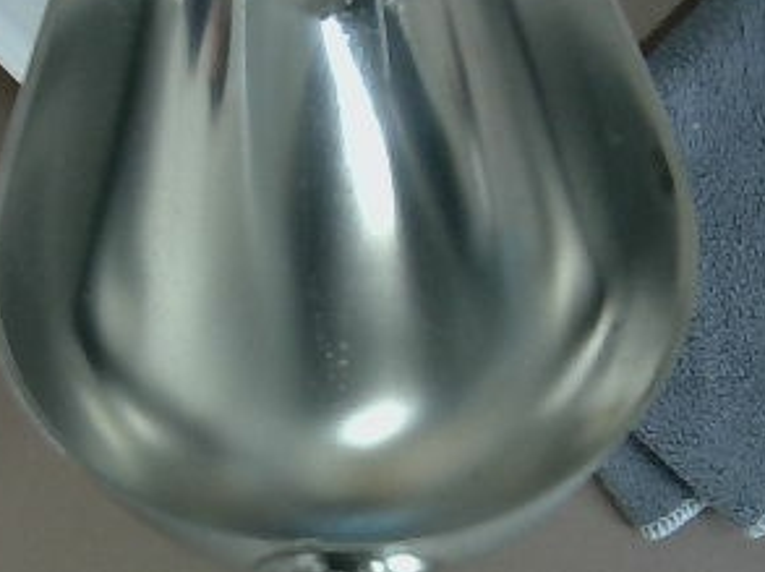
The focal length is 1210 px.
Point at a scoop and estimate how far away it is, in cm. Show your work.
Position in the image: (343, 249)
Opposite edges: (32, 412), (653, 386)
Apparent size = √((653 − 32)² + (412 − 386)²) = 622 px
True size ≈ 6.9 cm
Depth = focal length × true size ÷ apparent size = 1210 × 6.9 ÷ 622 = 13.4 cm
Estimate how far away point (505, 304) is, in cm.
12.5
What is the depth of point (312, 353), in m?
0.122
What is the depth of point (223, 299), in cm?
12.6
